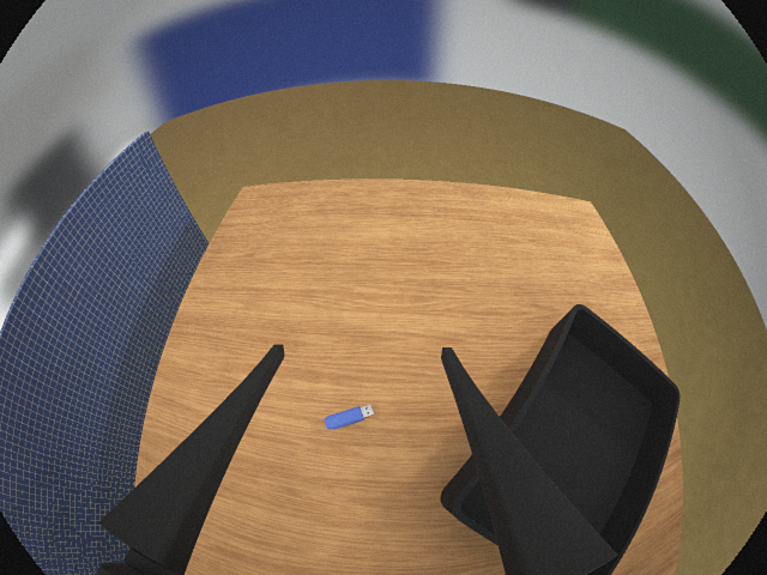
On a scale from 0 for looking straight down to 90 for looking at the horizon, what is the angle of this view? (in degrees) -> 35°
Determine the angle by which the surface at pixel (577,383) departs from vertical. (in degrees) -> 90°
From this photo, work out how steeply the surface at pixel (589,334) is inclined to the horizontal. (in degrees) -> 90°
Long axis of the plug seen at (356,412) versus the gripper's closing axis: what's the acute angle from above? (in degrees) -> 20°
